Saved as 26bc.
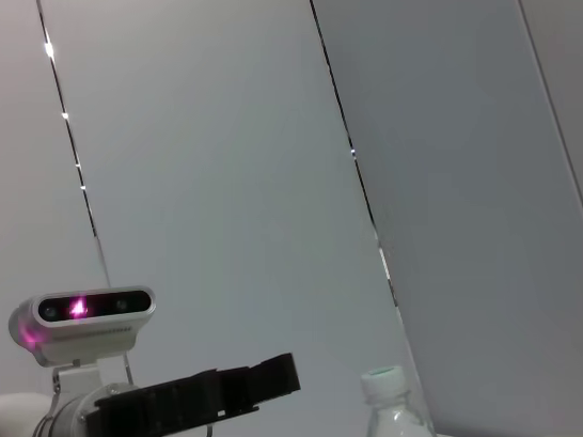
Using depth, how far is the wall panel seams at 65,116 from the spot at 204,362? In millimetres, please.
377 millimetres

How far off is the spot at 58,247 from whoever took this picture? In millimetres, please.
836 millimetres

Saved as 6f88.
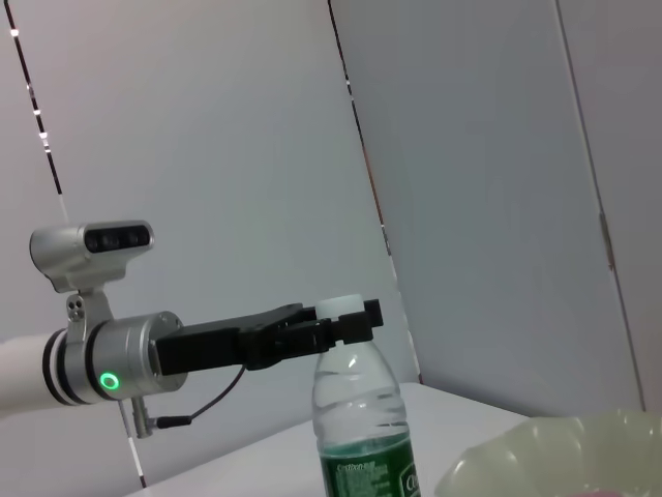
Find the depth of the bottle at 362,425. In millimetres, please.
383 millimetres

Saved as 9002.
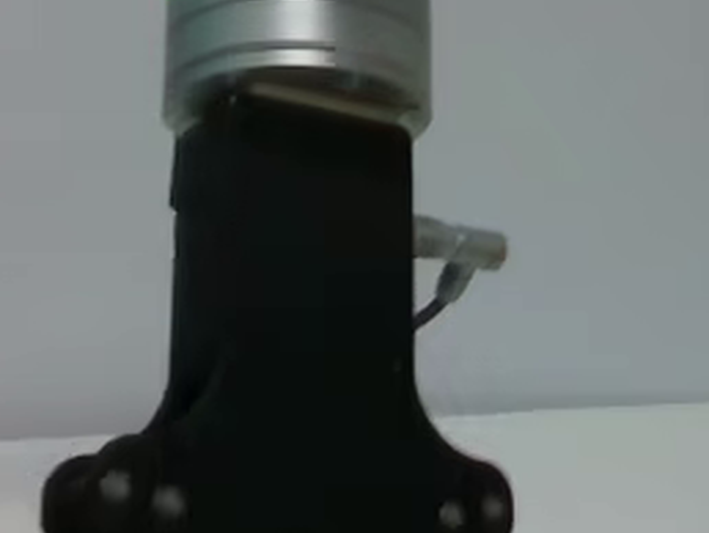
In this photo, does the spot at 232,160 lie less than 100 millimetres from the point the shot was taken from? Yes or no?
no

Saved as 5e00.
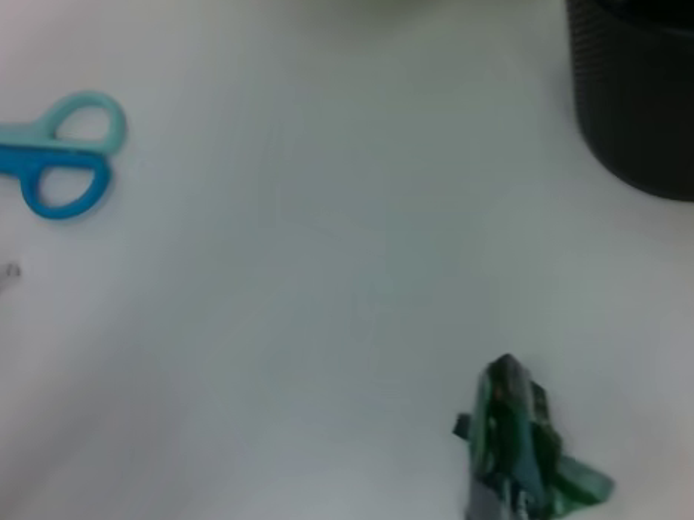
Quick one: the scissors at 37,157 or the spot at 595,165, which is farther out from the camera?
the scissors at 37,157

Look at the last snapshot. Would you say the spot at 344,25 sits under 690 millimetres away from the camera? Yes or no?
yes

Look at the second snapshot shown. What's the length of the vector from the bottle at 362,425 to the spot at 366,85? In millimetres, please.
570 millimetres

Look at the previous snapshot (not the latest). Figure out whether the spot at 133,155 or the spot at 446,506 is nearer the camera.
the spot at 446,506

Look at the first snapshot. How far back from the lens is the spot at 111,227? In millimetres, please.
865 millimetres

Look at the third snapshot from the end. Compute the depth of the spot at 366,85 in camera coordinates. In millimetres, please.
848 millimetres

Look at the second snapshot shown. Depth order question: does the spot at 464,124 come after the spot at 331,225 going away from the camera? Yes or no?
no

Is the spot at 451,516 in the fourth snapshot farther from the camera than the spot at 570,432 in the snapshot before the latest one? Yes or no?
no

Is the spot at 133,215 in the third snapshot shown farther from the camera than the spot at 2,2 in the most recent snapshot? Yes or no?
yes

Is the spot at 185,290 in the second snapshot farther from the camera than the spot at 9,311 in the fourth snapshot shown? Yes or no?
yes

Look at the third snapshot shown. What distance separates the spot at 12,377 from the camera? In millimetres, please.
836 millimetres

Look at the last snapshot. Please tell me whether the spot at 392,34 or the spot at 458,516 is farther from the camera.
the spot at 392,34

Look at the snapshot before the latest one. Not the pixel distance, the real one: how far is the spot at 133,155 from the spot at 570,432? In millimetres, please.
258 millimetres

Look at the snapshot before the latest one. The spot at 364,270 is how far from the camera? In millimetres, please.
321 millimetres

